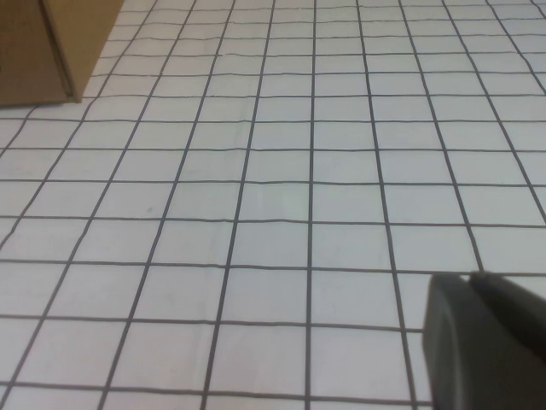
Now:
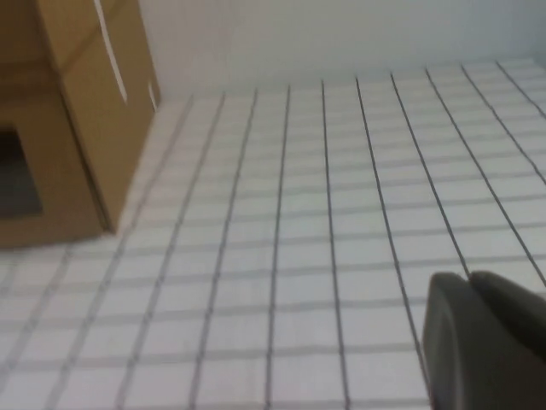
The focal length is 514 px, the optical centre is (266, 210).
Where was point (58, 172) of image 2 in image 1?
[16, 25]
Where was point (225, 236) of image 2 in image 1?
[199, 113]
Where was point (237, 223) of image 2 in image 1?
[213, 101]
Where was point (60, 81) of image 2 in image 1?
out of view
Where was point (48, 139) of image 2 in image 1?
out of view
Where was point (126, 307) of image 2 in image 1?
[90, 178]
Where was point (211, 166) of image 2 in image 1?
[188, 39]
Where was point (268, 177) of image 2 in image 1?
[249, 56]
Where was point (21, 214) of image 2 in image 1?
out of view
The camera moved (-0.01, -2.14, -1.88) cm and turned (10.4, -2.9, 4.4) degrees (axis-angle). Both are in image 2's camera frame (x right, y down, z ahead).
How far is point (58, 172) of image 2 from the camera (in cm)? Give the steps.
In image 1: (16, 25)
Lens distortion: small
Without the rotation = (16, 25) rotated by (-10.4, 2.9, -4.4) degrees = (48, 145)
Disparity in y = 145 - 172 = -27 px
Pixels from centre = 145 - 210 = -65 px
Depth = (focal length * move down - pixels from centre * move ahead) / disparity = (514 * (-2.14) - (-65) * (-1.88)) / (-27) = (-1099.96 - 122.2) / (-27) = -1222.16 / (-27) = 45.3 cm
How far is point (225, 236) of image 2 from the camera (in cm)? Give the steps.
In image 1: (199, 113)
Lens distortion: small
Without the rotation = (199, 113) rotated by (-10.4, 2.9, -4.4) degrees = (223, 212)
Disparity in y = 212 - 236 = -24 px
Pixels from centre = 212 - 210 = 2 px
Depth = (focal length * move down - pixels from centre * move ahead) / disparity = (514 * (-2.14) - 2 * (-1.88)) / (-24) = (-1099.96 - (-3.76)) / (-24) = -1096.2 / (-24) = 45.7 cm
